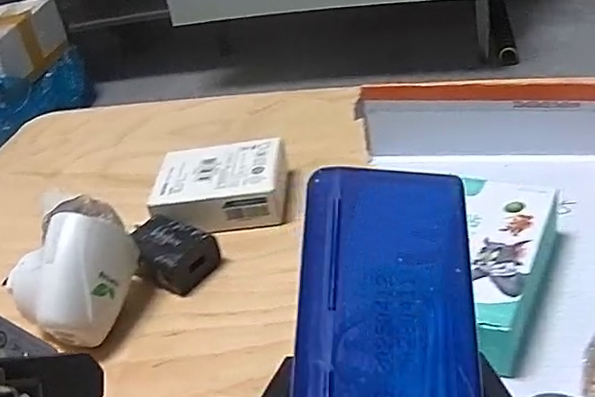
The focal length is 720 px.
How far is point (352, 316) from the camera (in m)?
0.109
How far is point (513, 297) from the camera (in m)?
0.286
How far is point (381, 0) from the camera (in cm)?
126.7
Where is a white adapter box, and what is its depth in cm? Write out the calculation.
Position in the image: (233, 183)
Edge pixels: (149, 197), (285, 180)
Apparent size = √((285 - 149)² + (197 - 180)²) = 137 px
Physical size ≈ 8.1 cm
Depth = focal length · physical size / apparent size = 720 · 8.1 / 137 = 42.6 cm
